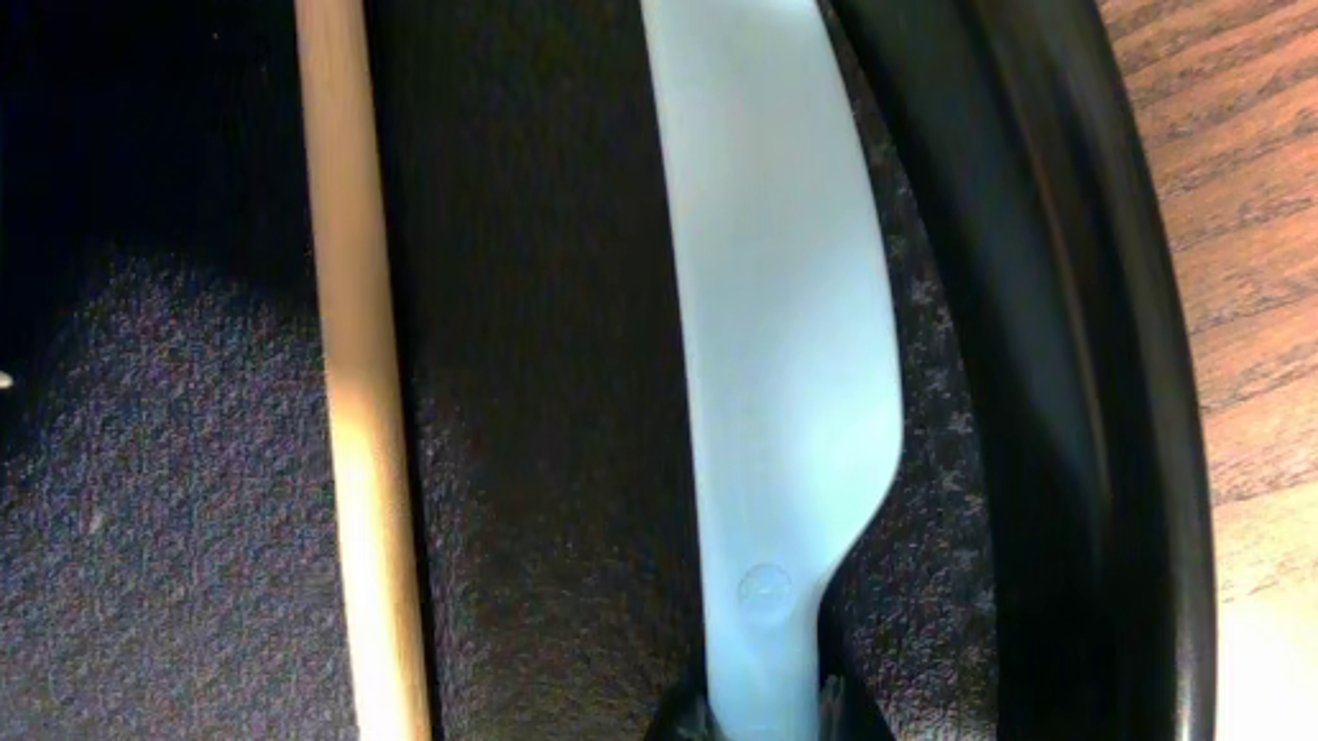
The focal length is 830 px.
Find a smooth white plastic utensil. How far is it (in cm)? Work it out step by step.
Position in the image: (775, 228)
Endpoints: (694, 451), (900, 433)
Span in the image = √((900 − 694)² + (451 − 433)²) = 207 px
Actual span ≈ 2.1 cm
Distance = focal length × actual span ÷ span in the image = 830 × 2.1 ÷ 207 = 8.4 cm
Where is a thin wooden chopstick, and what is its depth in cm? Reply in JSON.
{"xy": [338, 108], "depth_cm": 8.3}
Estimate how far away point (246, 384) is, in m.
0.089
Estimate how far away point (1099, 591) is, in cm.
8.3
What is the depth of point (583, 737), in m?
0.093
